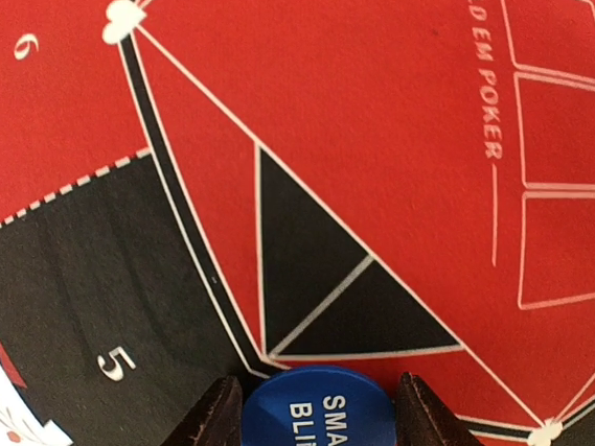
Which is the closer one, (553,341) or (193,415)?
(193,415)

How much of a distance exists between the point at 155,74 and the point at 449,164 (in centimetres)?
8.7

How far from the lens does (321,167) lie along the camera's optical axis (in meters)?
0.092

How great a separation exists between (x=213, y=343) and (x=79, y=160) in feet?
0.223

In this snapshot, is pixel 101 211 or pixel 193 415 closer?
pixel 193 415

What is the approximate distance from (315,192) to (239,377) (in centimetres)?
5.7

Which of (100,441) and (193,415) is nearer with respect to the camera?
(193,415)

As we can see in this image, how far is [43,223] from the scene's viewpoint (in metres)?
0.096

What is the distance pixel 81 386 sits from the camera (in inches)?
3.94

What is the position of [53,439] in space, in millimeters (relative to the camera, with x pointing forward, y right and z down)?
(104, -100, 88)

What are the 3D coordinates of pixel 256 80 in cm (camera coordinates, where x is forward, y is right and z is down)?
(9.1, -1.1, -3.8)

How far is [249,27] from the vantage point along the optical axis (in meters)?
0.090

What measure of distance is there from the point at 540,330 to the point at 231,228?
10.1 cm

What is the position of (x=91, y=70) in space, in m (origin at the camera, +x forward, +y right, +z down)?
(0.092, -0.065, -0.047)

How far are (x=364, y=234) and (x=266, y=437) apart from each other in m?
0.067

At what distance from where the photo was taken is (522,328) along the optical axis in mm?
93

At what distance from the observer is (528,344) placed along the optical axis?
3.67 inches

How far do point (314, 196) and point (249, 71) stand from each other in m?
0.039

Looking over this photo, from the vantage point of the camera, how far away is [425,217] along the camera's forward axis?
0.092 m

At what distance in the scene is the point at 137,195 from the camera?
94 millimetres

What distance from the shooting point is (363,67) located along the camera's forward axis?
90 millimetres
